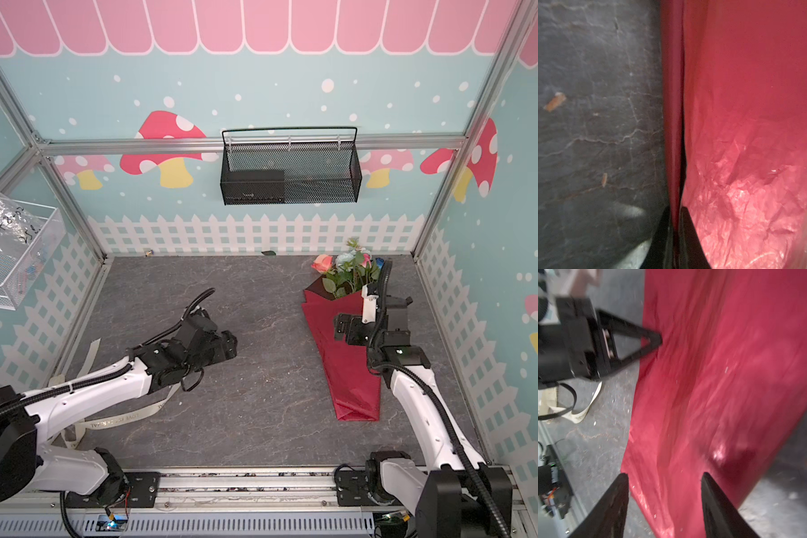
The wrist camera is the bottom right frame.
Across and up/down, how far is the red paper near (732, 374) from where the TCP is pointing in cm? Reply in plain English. The end effector points straight at the red paper near (732, 374) after shifting 6.6 centimeters right and 4.2 centimeters up.
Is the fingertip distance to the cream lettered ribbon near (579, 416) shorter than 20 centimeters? no
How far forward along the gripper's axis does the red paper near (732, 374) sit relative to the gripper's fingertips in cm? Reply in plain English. In the gripper's forward direction, the gap from the tips to the red paper near (732, 374) measures 7.4 centimeters.
